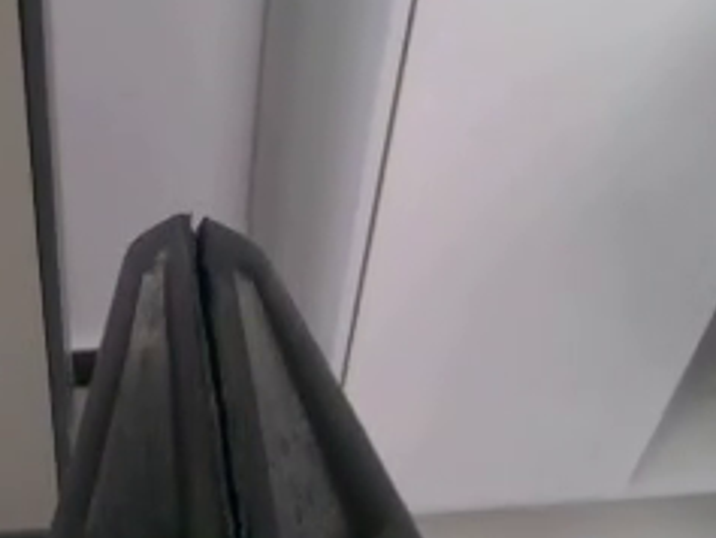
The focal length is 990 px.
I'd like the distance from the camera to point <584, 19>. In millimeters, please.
426 millimeters
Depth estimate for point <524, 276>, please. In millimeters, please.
511 millimeters
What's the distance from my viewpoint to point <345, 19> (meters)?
0.455 meters
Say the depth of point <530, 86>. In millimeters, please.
440 millimeters
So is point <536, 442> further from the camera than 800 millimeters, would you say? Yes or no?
no
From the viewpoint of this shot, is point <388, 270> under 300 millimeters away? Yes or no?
no
